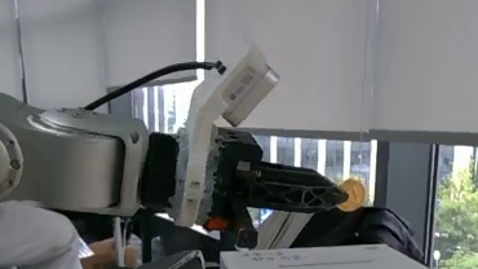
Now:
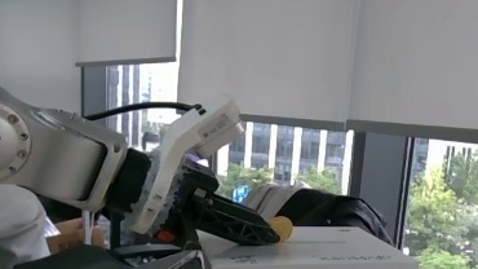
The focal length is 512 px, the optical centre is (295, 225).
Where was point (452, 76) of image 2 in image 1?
[474, 82]
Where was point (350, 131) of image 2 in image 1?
[373, 140]
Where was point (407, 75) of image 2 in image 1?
[428, 83]
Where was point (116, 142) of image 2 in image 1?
moved
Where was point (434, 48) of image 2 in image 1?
[454, 54]
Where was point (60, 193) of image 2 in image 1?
moved
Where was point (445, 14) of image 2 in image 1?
[463, 20]
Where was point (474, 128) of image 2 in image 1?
out of view
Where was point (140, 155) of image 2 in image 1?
moved
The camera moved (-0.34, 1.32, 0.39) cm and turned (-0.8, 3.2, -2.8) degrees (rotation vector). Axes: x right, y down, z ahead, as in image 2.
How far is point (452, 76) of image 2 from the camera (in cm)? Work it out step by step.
Match in image 1: (474, 82)
Lens distortion: small
With the camera's turn undone = (474, 82) rotated by (0.8, -3.2, 2.8) degrees = (450, 85)
Disparity in y = 85 - 76 = 9 px, too small to triangulate
Depth ~ 86.1 cm
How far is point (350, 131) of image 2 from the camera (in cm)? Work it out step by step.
Match in image 1: (373, 140)
Lens distortion: small
With the camera's turn undone = (373, 140) rotated by (0.8, -3.2, 2.8) degrees = (348, 136)
Disparity in y = 136 - 131 = 5 px, too small to triangulate
Depth ~ 109.2 cm
